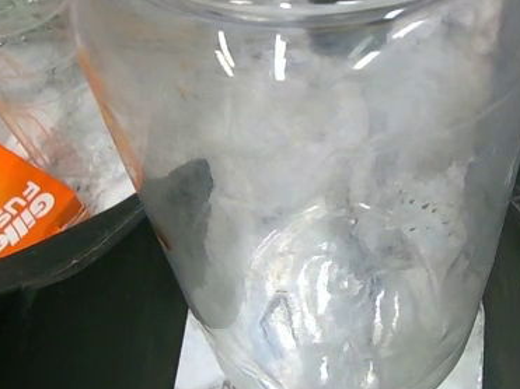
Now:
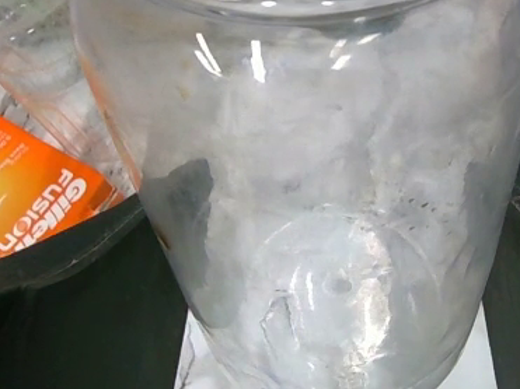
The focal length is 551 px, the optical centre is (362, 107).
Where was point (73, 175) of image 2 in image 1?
[40, 189]
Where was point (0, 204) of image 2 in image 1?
out of view
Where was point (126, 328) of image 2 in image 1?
on the gripper
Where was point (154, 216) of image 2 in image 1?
on the gripper
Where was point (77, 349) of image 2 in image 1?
on the gripper
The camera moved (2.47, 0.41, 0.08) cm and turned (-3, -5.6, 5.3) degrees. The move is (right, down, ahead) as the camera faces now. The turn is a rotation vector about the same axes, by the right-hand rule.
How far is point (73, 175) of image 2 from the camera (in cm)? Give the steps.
In image 1: (40, 189)
Lens distortion: small
With the camera's turn undone = (40, 189) rotated by (3, 5.6, -5.3) degrees = (118, 182)
Shift in x = 118 - 73 = 45 px
Pixels from centre = 118 - 362 = -244 px
Depth = (focal length · move right - pixels from centre · move ahead) / shift = (551 · 2.47 - (-244) · 0.08) / 45 = (1360.97 - (-19.52)) / 45 = 1380.49 / 45 = 30.7 cm
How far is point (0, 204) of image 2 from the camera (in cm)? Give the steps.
In image 1: out of view, so can't triangulate
Depth ≈ 30.4 cm
